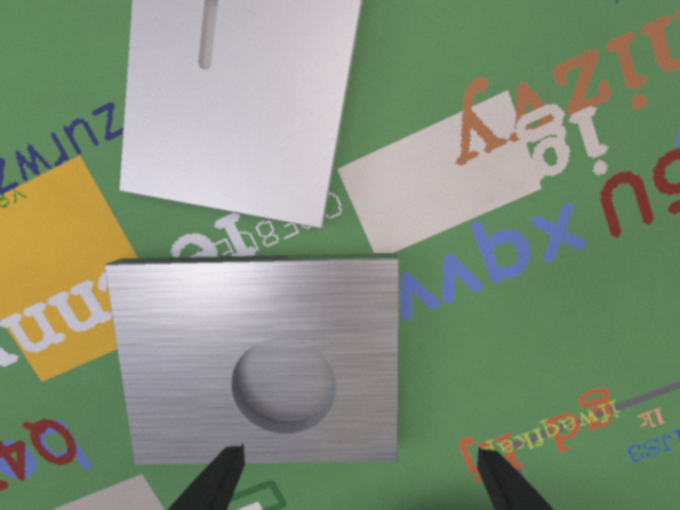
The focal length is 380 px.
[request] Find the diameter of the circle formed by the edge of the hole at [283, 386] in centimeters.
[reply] about 4.2 centimeters
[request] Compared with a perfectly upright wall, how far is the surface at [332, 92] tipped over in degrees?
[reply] about 90 deg
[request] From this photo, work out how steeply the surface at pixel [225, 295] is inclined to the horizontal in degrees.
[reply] about 0 deg
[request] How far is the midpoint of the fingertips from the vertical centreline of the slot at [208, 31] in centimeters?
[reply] about 12.9 centimeters
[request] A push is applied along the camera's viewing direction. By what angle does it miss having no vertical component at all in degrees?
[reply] about 79 deg
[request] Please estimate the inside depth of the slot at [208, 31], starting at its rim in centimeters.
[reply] about 0.5 centimeters
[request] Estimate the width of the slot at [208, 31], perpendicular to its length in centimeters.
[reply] about 0.5 centimeters
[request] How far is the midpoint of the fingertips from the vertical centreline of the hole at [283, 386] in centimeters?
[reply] about 3.1 centimeters
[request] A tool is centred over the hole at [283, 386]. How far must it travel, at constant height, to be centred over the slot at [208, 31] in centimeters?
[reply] about 13.3 centimeters
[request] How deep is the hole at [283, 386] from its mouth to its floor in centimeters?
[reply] about 0.8 centimeters
